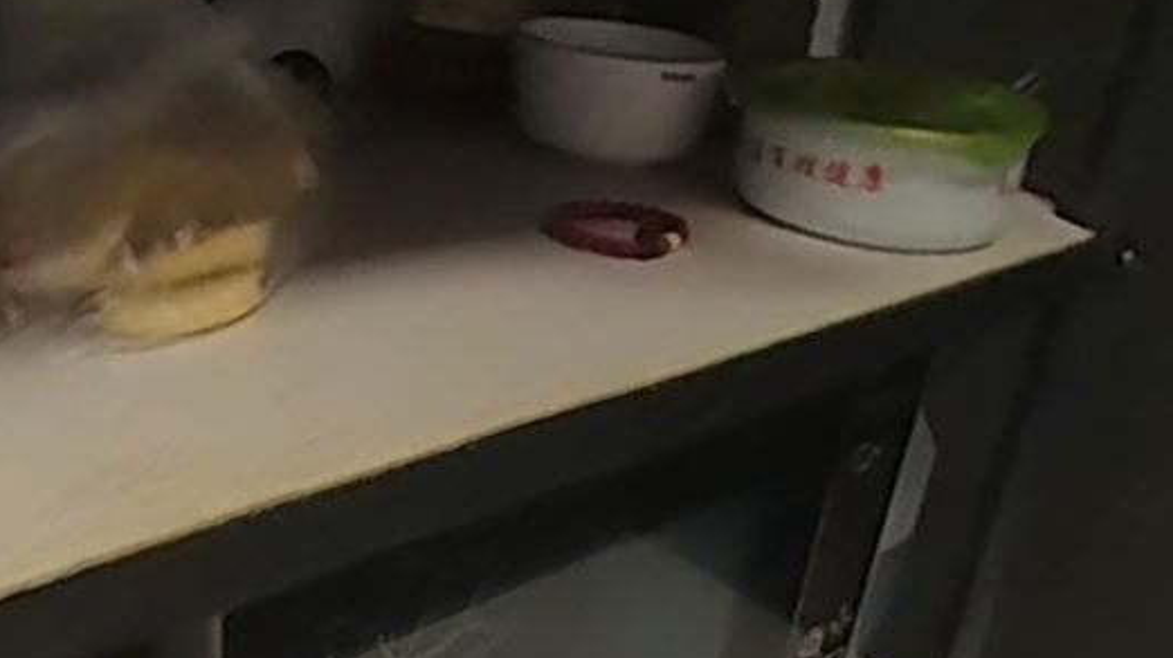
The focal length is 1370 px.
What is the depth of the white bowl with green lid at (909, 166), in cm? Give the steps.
Endpoints: (735, 89), (1043, 136)
Actual size ≈ 14.9 cm
Apparent size = √((1043 - 735)² + (136 - 89)²) = 312 px
Distance = focal length × actual size / apparent size = 1370 × 14.9 / 312 = 65.4 cm
